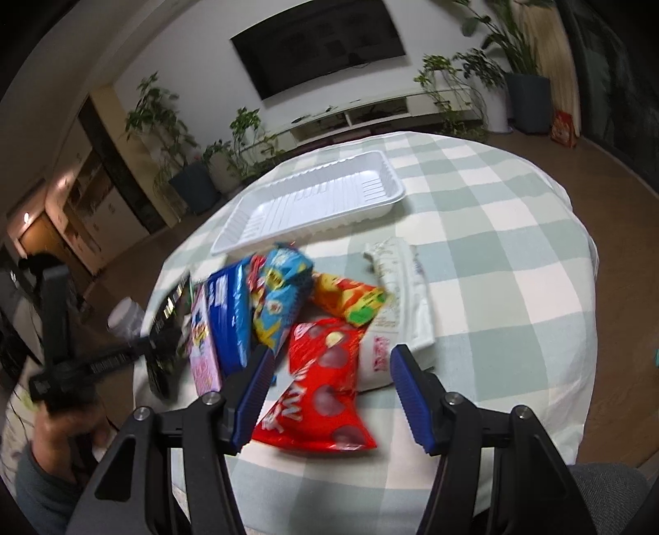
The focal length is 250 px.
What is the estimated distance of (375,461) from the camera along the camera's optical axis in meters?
0.125

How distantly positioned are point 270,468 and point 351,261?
20.7cm

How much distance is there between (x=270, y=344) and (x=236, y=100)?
2.502 metres

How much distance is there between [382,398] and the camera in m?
0.155

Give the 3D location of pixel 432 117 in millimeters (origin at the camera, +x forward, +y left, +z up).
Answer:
(1672, -870, 1438)

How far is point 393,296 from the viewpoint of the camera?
14.9cm

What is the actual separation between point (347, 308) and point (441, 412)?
115 millimetres

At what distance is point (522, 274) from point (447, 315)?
0.082m

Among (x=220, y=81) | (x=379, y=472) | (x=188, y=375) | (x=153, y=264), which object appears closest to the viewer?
(x=379, y=472)

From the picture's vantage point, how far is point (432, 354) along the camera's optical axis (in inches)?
5.64

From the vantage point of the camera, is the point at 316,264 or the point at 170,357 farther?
the point at 316,264

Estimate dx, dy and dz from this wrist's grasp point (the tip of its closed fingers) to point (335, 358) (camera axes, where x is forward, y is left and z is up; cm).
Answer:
(1.1, -0.2, -0.5)

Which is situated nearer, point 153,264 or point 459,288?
point 459,288

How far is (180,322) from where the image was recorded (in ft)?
0.713

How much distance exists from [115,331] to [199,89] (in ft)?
7.426

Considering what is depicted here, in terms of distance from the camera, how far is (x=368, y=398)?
158mm

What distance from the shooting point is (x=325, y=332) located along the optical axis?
17.0cm

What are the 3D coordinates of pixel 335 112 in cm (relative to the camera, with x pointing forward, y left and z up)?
(168.8, -4.0, 139.4)

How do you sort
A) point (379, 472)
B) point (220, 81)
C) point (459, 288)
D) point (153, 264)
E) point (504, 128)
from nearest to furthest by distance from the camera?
point (379, 472)
point (459, 288)
point (504, 128)
point (220, 81)
point (153, 264)

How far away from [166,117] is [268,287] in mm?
2769

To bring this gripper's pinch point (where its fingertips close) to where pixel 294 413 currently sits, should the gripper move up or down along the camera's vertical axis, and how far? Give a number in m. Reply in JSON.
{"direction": "down", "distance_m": 0.032}

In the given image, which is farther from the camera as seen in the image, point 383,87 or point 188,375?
point 383,87

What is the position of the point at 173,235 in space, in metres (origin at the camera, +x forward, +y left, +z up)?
(2.368, 1.738, 0.555)

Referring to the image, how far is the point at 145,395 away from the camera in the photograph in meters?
0.229

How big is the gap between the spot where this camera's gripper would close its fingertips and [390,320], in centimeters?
4.0

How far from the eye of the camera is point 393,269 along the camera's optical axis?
16.2 centimetres

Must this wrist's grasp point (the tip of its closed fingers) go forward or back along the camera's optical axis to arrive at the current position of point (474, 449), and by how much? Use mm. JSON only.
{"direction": "back", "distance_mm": 82}
